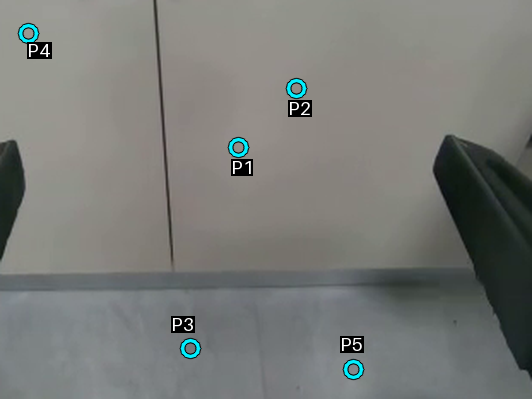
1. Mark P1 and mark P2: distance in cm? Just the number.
9.5
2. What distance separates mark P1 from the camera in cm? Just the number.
60.9
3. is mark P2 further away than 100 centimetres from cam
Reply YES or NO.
NO
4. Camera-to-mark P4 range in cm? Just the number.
48.0
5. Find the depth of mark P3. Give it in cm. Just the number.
80.4
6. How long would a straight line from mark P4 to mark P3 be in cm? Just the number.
50.1
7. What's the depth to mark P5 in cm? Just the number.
80.9
